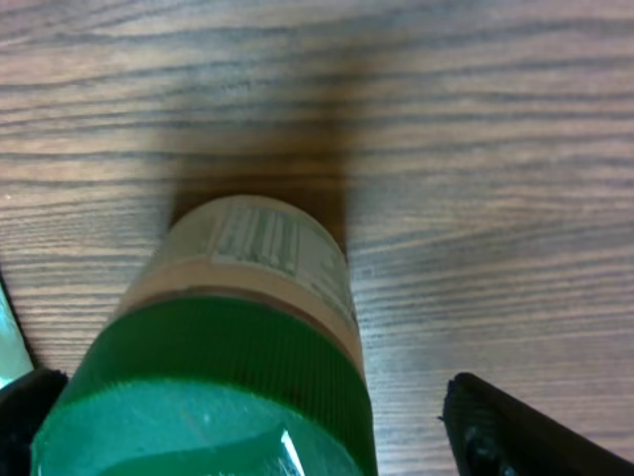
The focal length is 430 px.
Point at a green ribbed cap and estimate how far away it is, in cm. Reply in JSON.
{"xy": [213, 389], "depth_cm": 6.5}
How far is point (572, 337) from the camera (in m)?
0.150
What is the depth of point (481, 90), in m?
0.120
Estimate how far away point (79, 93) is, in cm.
13.2
